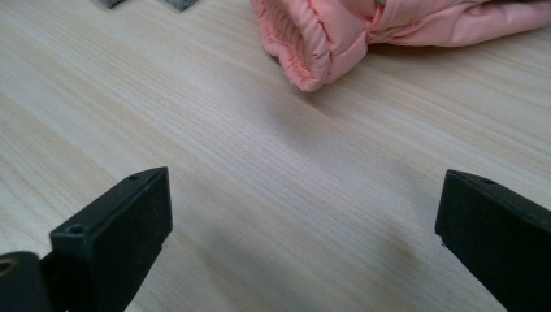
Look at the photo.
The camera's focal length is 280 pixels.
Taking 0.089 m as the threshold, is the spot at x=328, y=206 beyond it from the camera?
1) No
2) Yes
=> 2
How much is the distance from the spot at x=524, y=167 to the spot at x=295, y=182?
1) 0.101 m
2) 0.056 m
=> 1
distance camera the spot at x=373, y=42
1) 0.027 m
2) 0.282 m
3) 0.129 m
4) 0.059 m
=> 3
